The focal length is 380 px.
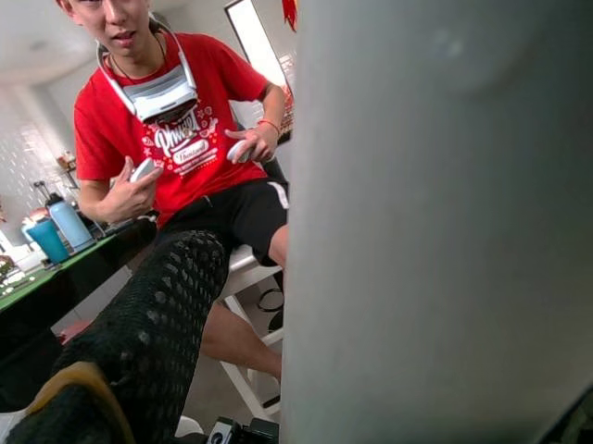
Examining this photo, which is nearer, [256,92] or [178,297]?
[178,297]

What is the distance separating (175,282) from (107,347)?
1.6 cm

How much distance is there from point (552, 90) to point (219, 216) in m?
0.97

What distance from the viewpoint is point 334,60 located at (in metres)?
0.04

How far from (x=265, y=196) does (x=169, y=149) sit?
0.999 ft

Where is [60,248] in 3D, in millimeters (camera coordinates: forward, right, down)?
(1229, -788, 99)

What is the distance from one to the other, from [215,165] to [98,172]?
12.02 inches

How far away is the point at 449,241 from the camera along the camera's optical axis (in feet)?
0.12

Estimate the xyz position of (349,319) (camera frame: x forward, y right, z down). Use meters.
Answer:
(0.040, 0.006, 0.011)

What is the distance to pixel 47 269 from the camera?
1.02m

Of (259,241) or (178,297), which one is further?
(259,241)

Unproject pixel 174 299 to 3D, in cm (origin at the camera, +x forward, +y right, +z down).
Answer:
(7.2, -2.4, 1.6)

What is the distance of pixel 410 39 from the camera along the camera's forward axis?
0.114 ft

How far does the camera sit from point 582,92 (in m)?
0.03

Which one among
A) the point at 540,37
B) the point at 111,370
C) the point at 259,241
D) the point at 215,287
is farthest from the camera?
the point at 259,241

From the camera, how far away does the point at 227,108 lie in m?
1.01

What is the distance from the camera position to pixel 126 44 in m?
0.84

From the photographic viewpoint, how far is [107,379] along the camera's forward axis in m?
0.06

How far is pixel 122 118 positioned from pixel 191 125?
17.1cm

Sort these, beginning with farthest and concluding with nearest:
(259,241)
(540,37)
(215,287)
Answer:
(259,241) → (215,287) → (540,37)

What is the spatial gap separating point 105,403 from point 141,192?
846mm

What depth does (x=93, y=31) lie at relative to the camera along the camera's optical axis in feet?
2.68
